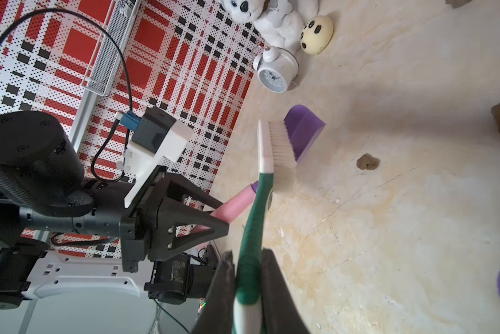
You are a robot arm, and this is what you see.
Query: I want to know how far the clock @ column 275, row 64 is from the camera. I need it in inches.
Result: It's roughly 16.6in from the lens.
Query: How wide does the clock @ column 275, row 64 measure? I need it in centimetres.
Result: Probably around 9.1cm.
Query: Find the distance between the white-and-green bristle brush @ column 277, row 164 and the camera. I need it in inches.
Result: Somewhere near 6.1in.
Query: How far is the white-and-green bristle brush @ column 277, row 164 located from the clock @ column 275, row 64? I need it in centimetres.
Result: About 31.8cm, straight-line.
